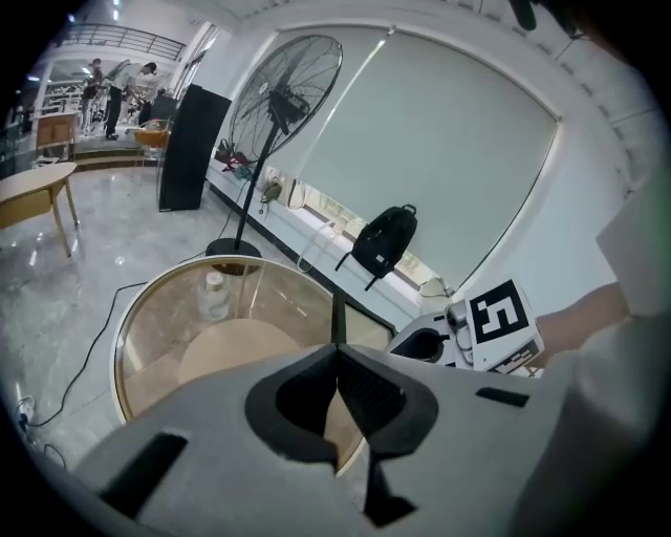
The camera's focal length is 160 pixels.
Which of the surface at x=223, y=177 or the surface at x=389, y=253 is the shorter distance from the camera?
surface at x=389, y=253
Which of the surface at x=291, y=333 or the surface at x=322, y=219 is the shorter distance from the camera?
surface at x=291, y=333
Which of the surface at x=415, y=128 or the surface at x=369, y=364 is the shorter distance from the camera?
surface at x=369, y=364
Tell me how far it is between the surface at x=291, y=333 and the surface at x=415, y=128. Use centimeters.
155.8
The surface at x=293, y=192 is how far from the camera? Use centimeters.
126.4
